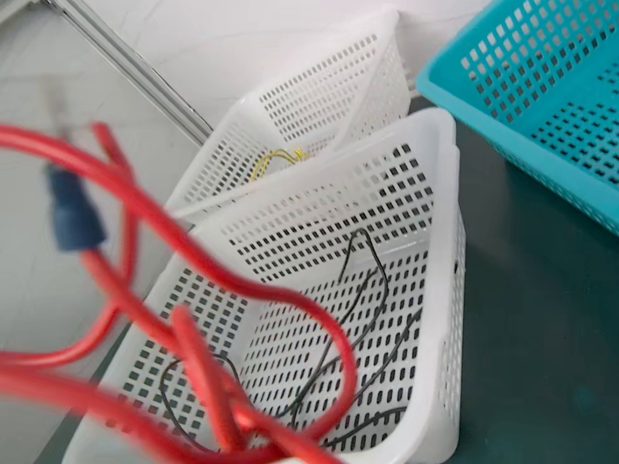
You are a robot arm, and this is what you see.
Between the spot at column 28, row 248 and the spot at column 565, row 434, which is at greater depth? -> The spot at column 28, row 248.
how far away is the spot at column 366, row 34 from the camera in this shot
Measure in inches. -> 23.2 inches.
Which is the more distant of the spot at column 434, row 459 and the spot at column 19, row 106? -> The spot at column 19, row 106.
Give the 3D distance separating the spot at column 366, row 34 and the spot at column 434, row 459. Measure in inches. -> 20.0 inches.
